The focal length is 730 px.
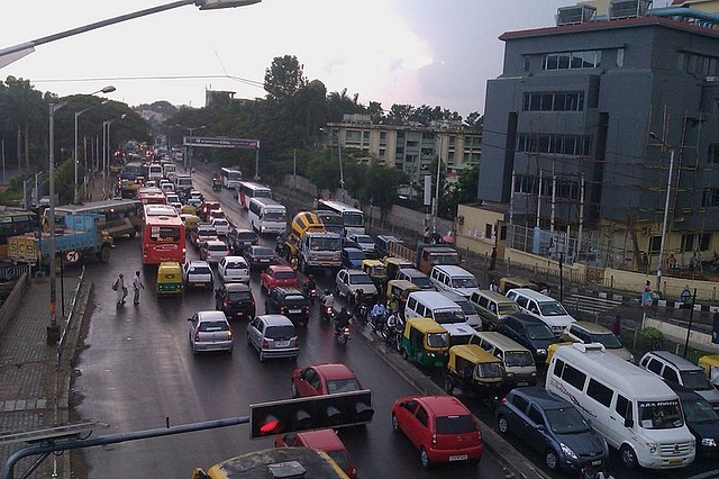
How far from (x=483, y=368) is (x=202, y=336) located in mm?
8338

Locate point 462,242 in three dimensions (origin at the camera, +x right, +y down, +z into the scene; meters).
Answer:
(6.86, 0.19, 48.44)

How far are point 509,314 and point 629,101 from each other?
20.6 metres

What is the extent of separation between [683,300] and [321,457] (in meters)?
28.1

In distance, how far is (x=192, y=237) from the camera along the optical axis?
45094 mm

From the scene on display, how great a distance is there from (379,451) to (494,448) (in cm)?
258

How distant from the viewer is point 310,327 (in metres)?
26.2

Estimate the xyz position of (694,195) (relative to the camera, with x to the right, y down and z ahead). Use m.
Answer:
(19.72, -2.61, 42.69)

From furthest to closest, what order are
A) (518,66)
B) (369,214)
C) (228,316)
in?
(369,214) → (518,66) → (228,316)

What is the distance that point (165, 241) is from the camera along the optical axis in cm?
3488

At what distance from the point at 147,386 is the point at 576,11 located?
37.8 meters

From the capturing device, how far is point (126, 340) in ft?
76.2

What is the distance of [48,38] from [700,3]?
60.8m

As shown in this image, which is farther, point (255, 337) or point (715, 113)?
point (715, 113)

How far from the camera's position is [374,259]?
38188 millimetres

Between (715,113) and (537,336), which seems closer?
(537,336)

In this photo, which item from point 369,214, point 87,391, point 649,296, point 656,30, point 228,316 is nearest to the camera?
point 87,391

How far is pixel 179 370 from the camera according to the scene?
20281mm

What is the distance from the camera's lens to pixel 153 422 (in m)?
16.4

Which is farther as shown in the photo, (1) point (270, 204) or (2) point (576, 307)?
(1) point (270, 204)

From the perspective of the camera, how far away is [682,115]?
1588 inches

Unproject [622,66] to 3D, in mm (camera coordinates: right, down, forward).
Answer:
(15062, -9860, 41500)

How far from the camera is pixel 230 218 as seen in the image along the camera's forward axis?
57031 mm
